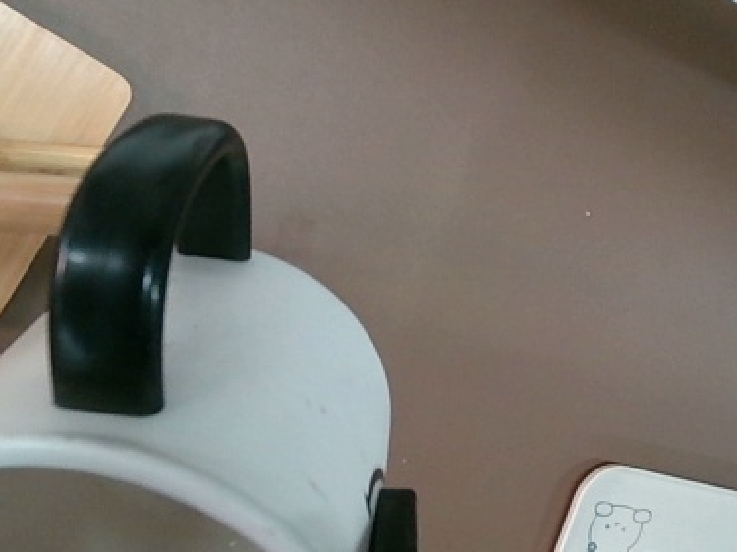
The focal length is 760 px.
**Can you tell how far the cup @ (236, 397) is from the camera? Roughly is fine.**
Approx. 12 centimetres

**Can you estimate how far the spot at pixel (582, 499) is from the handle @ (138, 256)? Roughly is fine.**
Approx. 56 centimetres

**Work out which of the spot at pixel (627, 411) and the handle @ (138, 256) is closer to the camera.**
The handle @ (138, 256)

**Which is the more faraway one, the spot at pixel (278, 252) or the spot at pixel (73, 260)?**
The spot at pixel (278, 252)

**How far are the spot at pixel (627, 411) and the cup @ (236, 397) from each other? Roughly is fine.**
Approx. 53 centimetres

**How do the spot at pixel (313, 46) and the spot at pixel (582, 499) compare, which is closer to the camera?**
The spot at pixel (313, 46)

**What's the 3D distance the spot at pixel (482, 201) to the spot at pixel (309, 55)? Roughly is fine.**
Approx. 15 centimetres

